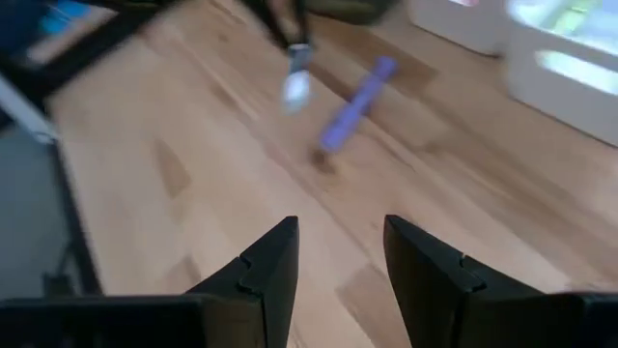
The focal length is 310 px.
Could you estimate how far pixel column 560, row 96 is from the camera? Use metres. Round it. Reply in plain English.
From where the picture was taken, pixel column 560, row 96 is about 0.24 metres away.
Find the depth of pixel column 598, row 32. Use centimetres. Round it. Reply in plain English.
From the viewpoint of this photo, pixel column 598, row 32 is 28 centimetres away.
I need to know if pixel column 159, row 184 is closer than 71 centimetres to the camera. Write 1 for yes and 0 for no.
1
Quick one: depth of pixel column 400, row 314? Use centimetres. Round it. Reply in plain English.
Pixel column 400, row 314 sits 23 centimetres from the camera.
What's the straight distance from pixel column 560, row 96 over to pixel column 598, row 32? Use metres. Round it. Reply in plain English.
Between pixel column 560, row 96 and pixel column 598, row 32, the distance is 0.11 metres.
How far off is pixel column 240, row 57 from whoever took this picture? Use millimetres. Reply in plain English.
From the lens, pixel column 240, row 57 is about 426 millimetres away.
